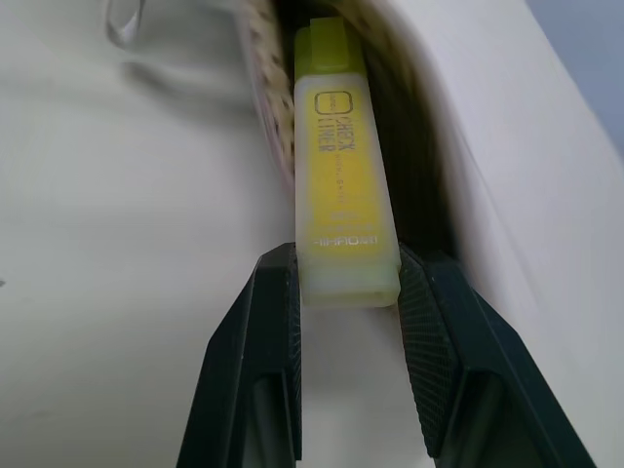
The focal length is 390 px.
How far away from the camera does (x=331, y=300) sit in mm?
89

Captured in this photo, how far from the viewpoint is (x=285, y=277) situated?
0.075 m

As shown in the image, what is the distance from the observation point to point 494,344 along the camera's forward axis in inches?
2.42

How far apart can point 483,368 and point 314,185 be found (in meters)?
0.059

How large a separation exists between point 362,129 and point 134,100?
10.8 centimetres

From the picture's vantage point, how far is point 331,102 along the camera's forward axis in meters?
0.114

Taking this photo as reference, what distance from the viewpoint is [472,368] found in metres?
0.059

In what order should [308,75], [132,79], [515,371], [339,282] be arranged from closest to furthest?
1. [515,371]
2. [339,282]
3. [308,75]
4. [132,79]

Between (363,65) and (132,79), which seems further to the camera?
(132,79)

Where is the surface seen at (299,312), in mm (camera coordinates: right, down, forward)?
(-1, 16, 78)

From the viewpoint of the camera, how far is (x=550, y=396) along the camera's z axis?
58 millimetres

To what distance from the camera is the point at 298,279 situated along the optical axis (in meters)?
0.089

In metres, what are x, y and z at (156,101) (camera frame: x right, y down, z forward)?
(-0.066, -0.058, 0.168)

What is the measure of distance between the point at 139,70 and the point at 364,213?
0.440 ft

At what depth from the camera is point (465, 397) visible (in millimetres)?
61

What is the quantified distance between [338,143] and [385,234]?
30mm

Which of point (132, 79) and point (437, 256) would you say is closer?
point (437, 256)

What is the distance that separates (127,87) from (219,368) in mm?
147

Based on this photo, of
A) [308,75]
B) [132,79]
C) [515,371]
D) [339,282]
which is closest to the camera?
[515,371]

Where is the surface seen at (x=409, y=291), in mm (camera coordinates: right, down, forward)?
(22, 12, 81)

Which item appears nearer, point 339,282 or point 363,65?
point 339,282

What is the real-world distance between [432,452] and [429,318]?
2.5 centimetres

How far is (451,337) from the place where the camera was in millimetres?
63
